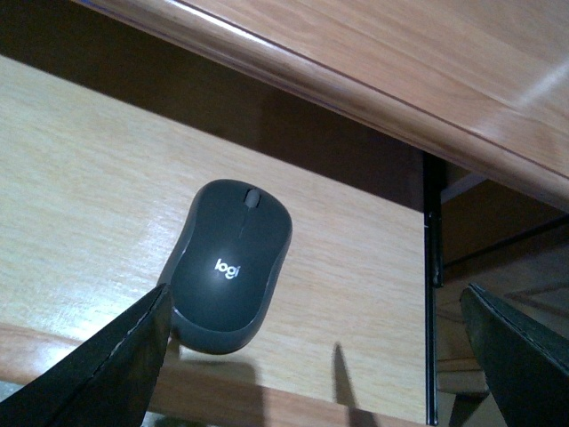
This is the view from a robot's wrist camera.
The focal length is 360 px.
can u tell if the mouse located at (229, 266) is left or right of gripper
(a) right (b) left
(b) left
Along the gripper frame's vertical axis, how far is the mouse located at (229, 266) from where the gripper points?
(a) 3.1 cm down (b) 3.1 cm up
(a) 3.1 cm down
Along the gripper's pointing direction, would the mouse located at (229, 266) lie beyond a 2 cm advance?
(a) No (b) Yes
(b) Yes
